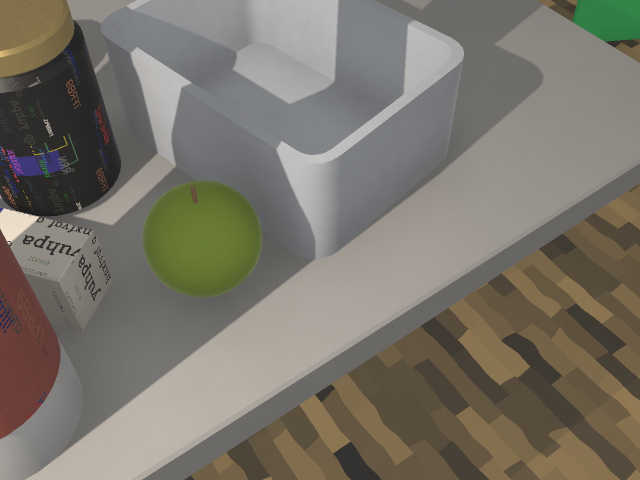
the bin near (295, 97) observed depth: 49.9 cm
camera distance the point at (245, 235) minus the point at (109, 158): -6.5 cm
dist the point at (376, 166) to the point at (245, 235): 8.3 cm
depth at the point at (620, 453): 107.8 cm
